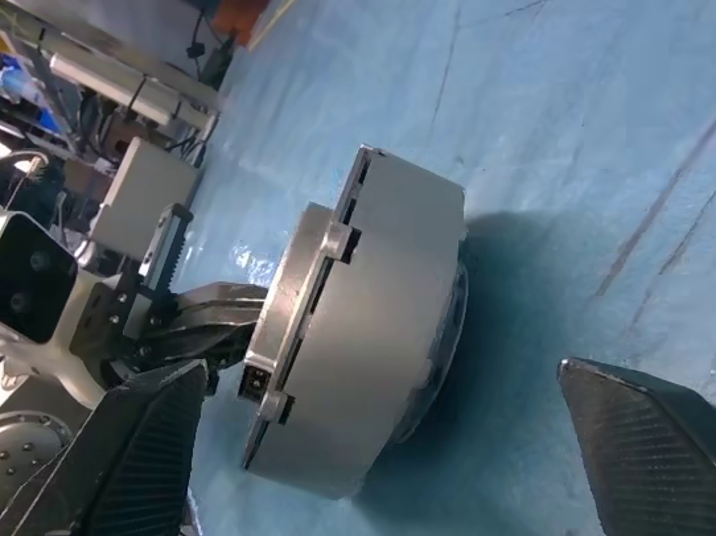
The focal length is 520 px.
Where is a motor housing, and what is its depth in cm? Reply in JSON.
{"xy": [398, 317], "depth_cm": 11.7}
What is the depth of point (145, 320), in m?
0.216
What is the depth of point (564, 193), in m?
0.142
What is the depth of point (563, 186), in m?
0.144
